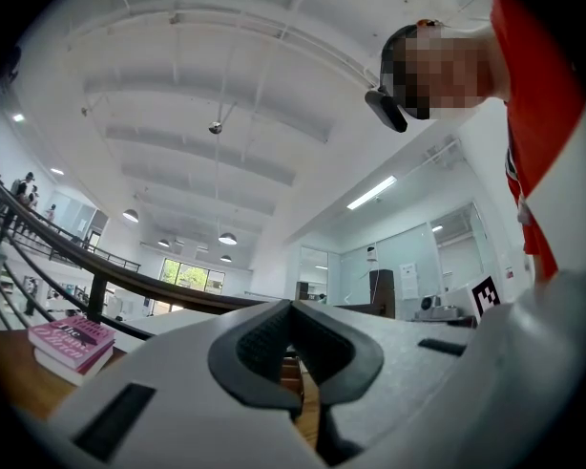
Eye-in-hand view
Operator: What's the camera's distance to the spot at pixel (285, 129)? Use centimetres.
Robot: It's about 219.8 cm away.
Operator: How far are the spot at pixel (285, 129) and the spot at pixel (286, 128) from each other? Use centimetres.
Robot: That's roughly 2.8 cm.
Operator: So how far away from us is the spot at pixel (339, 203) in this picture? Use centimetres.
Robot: That's 183.6 cm.
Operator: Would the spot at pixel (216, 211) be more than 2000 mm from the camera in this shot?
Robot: Yep
